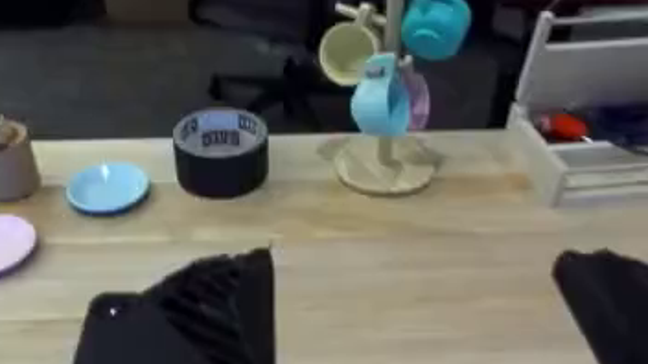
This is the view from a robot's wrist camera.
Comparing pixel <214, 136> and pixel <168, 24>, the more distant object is pixel <168, 24>.
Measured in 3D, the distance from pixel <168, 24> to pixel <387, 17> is 8.9 ft.
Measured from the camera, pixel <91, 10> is 10.8 ft away.
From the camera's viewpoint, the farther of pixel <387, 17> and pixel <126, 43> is pixel <126, 43>.
